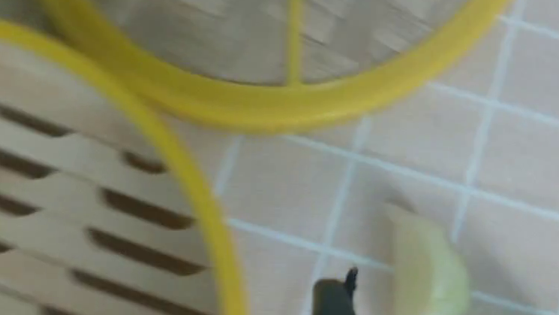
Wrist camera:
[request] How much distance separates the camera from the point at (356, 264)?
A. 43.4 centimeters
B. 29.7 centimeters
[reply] B.
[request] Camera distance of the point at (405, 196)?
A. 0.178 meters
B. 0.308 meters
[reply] B.
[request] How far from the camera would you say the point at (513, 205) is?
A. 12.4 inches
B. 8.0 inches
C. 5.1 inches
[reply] A.
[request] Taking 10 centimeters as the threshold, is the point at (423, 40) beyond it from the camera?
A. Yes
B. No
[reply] A.
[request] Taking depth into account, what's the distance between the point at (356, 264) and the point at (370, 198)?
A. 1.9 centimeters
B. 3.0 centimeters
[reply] B.
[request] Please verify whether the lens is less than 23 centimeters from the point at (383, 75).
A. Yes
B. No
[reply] B.
